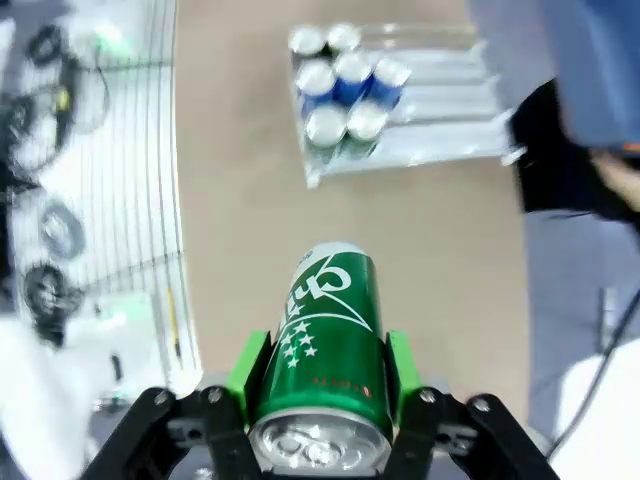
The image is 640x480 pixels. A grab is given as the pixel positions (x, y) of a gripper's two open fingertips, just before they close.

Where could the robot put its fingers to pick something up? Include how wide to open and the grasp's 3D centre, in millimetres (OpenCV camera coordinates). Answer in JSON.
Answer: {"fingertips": [[363, 98], [379, 157]], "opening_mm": 88, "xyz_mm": [71, -166, 466]}

